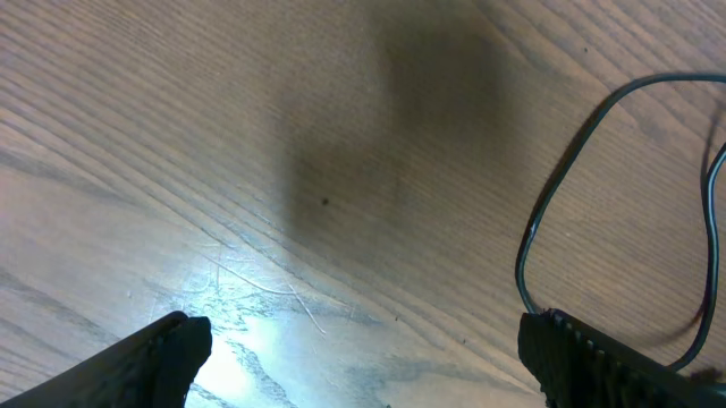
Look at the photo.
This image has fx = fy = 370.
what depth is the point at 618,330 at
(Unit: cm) approximately 23 cm
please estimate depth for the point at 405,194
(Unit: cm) approximately 21 cm
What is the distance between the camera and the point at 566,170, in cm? approximately 23 cm
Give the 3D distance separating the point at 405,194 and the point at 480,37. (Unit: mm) approximately 105 mm
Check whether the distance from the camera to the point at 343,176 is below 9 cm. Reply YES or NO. NO
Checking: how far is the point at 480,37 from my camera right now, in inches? approximately 9 in
